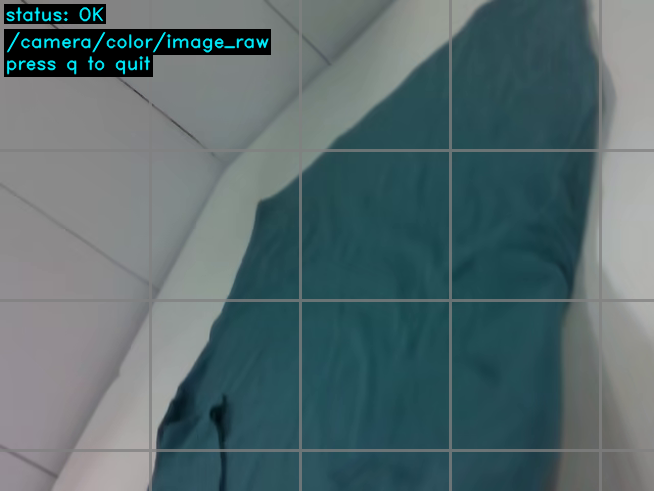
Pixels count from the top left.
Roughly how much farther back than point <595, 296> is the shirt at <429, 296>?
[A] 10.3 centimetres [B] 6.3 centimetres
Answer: [A] 10.3 centimetres
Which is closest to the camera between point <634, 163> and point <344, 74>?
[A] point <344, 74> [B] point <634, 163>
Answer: [B] point <634, 163>
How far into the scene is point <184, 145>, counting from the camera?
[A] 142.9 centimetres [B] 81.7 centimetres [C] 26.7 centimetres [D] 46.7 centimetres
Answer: [A] 142.9 centimetres
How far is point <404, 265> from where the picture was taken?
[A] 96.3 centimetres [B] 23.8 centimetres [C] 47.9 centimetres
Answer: [C] 47.9 centimetres
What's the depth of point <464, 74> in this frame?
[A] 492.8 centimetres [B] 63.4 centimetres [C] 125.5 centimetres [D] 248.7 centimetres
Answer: [B] 63.4 centimetres
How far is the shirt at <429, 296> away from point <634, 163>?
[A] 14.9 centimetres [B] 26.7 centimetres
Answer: [A] 14.9 centimetres
